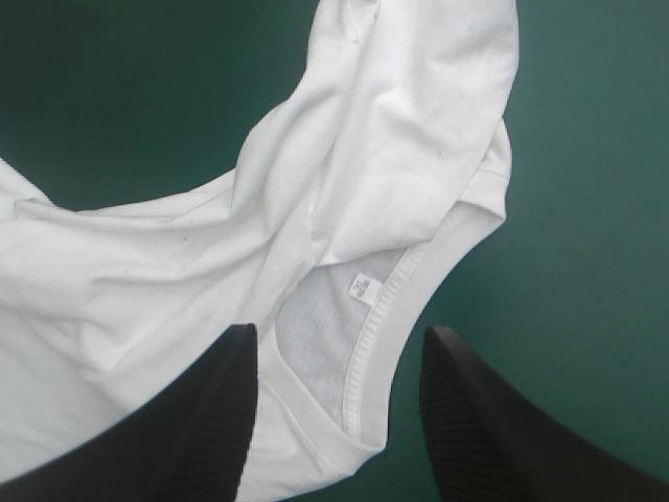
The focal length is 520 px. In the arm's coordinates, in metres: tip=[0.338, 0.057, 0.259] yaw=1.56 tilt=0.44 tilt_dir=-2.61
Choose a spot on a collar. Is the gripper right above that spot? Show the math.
Collar: pixel (387, 314)
Where the gripper would land: (406, 288)
Error right in the picture: about -0.010 m
Error up in the picture: about -0.015 m
Picture right, in the arm's axes = (cos(yaw), sin(yaw)) = (cos(1.56), sin(1.56)) = (0.011, 1.000)
Picture up, in the arm's axes = (-sin(yaw), cos(yaw)) = (-1.000, 0.011)
Move = error right * picture right + error up * picture up = -0.010 * (0.011, 1.000) + (-0.015) * (-1.000, 0.011) = (0.015, -0.010) m
Goal = tip + move = (0.338, 0.057) + (0.015, -0.010) = (0.353, 0.047) m
Length of the move = sqrt(0.015^2 + (-0.010)^2) = 0.018 m
Lined up (within 0.02 m)? 0.018 < 0.02, so yes
